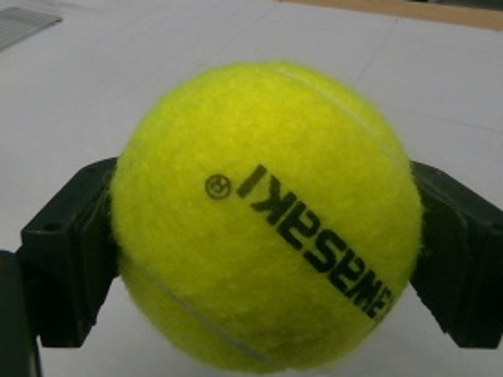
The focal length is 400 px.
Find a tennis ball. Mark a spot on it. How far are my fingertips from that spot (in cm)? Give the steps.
Where the fingertips would meet: pixel (255, 197), depth ≈ 11.2 cm
Tennis ball: pixel (266, 205), depth ≈ 6.6 cm
Forward = object depth − fingertip depth = 6.6 − 11.2 = -4.6 cm
Right of the fingertips ≈ -0.2 cm
Down from the fingertips ≈ -0.1 cm
Straight-line distance = √(forward² + right² + down²) = √((-4.6)² + (-0.2)² + (-0.1)²) = 4.6 cm
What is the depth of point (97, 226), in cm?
7.7
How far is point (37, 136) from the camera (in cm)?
26.7
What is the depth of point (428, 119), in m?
0.249
